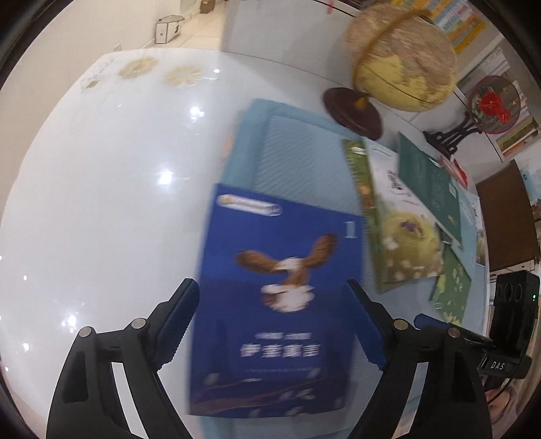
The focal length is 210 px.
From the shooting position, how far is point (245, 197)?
196mm

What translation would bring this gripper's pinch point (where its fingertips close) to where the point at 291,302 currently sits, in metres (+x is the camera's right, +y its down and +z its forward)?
(0.021, 0.034, 0.044)

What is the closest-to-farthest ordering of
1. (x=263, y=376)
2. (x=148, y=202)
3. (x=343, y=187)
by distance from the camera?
1. (x=263, y=376)
2. (x=148, y=202)
3. (x=343, y=187)

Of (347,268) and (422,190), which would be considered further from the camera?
(422,190)

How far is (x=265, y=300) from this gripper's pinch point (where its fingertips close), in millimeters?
49

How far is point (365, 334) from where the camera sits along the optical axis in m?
0.077

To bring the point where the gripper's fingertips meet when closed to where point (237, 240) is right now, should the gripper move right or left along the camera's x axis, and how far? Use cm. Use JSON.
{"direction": "left", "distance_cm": 2.7}

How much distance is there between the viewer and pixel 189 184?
0.214 meters

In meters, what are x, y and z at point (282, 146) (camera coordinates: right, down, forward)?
(0.018, -0.099, 0.251)

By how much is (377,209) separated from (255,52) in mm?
372

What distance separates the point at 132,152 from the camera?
8.08 inches

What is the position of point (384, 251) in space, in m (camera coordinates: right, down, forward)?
(0.153, 0.035, 0.241)

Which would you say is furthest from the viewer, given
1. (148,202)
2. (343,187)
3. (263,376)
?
(343,187)

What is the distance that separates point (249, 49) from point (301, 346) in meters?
0.482

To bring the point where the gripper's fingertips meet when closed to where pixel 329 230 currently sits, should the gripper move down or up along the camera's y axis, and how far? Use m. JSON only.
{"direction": "up", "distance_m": 0.029}

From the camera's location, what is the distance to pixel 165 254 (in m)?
0.186

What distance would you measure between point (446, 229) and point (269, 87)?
1.371 feet

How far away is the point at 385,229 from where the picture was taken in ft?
0.821

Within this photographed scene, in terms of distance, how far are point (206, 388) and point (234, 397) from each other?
0.083 feet

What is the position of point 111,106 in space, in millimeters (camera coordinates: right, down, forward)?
(-238, -179, 209)

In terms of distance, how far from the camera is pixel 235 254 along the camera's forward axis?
175mm

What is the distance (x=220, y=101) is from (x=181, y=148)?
10.2 centimetres

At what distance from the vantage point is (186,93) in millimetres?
249

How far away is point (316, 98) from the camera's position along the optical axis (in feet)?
1.056

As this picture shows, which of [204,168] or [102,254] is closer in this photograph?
[102,254]

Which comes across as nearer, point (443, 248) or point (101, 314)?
point (101, 314)

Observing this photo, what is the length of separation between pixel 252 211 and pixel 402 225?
0.736ft
